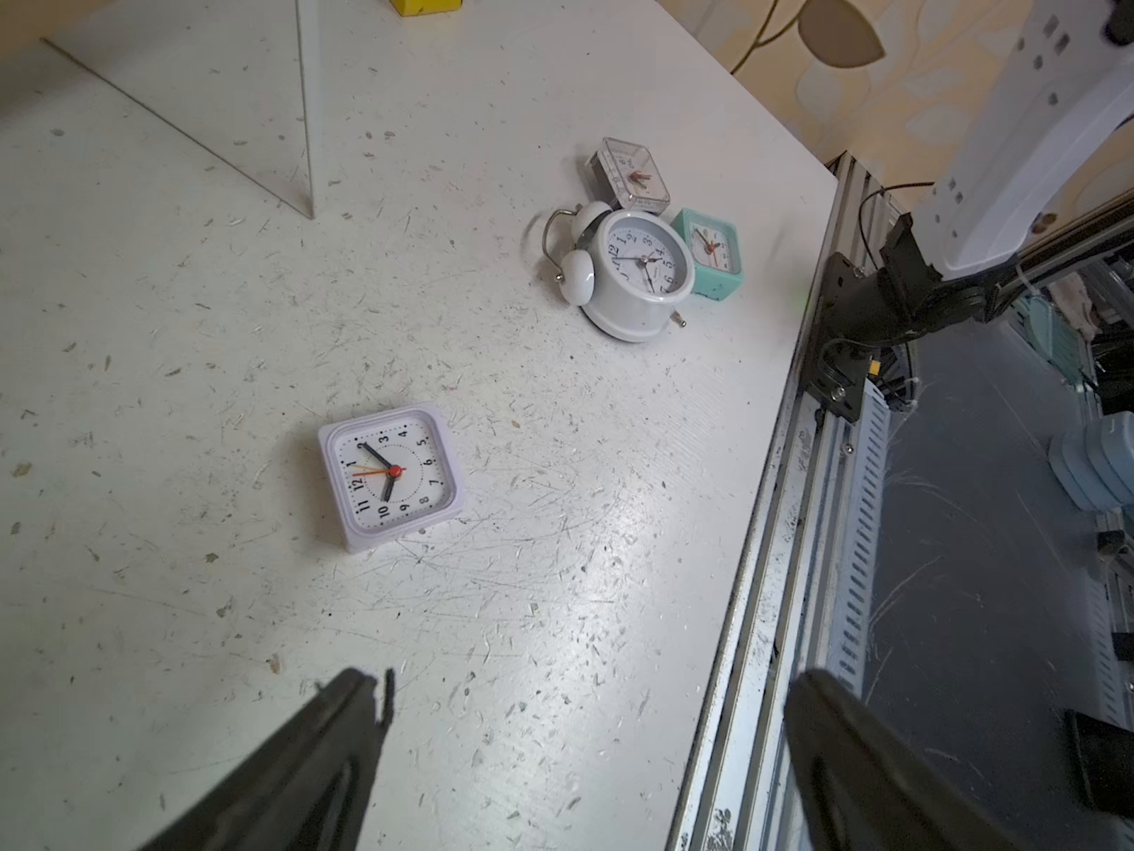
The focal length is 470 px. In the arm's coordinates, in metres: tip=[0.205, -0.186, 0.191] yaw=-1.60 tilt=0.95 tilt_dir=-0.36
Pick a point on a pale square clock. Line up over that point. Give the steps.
Pale square clock: at (391, 475)
Going straight down, the gripper lands at: (444, 663)
Offset right in the picture: about -0.039 m
Offset up in the picture: about 0.082 m
Picture right, in the arm's axes = (cos(yaw), sin(yaw)) = (cos(-1.60), sin(-1.60)) = (-0.029, -1.000)
Picture up, in the arm's axes = (-sin(yaw), cos(yaw)) = (1.000, -0.029)
Move = offset right * picture right + offset up * picture up = -0.039 * (-0.029, -1.000) + 0.082 * (1.000, -0.029) = (0.083, 0.037) m
Target = tip + move = (0.205, -0.186) + (0.083, 0.037) = (0.288, -0.149) m
Length of the move = sqrt(0.083^2 + 0.037^2) = 0.091 m
Lined up to begin with (within 0.02 m)? 0.091 >= 0.02, so no
